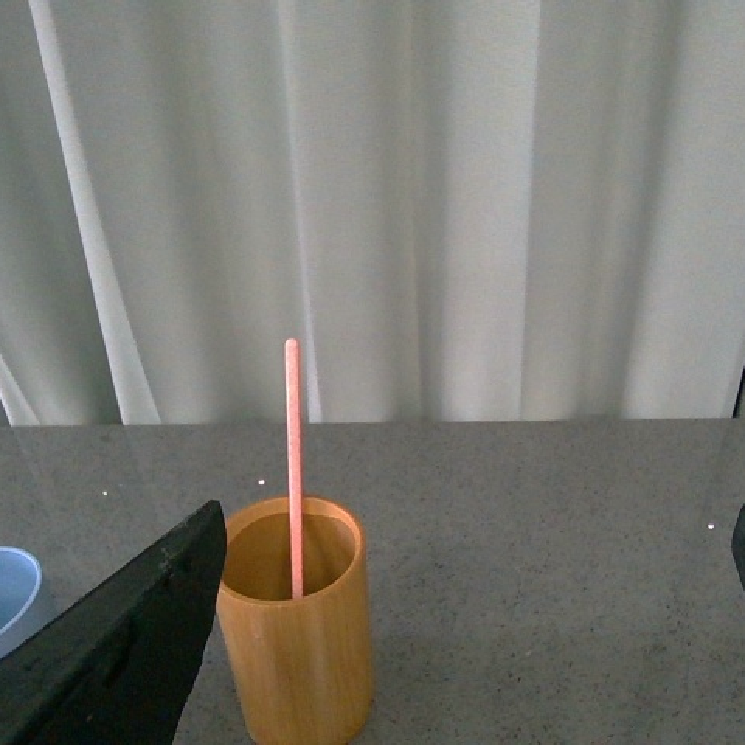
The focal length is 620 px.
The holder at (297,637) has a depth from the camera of 11.6 inches.
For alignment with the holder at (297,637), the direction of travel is left.
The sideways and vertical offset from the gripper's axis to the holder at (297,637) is 2.6 inches left and 7.3 inches down.
